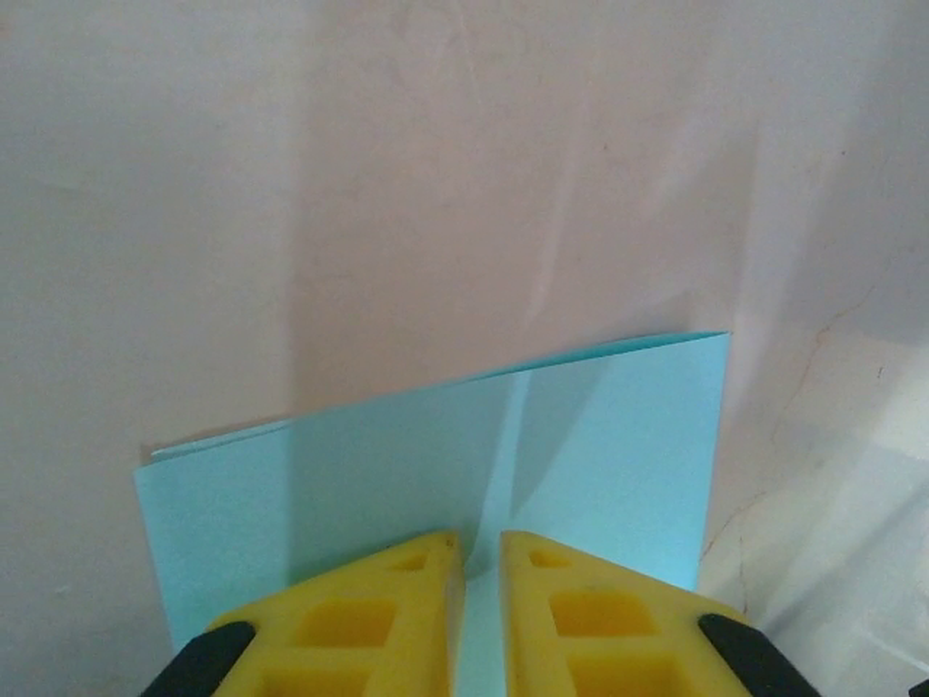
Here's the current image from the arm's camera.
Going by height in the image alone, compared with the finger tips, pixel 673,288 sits higher.
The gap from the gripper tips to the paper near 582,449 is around 2.8 cm.
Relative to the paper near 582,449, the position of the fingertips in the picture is lower.
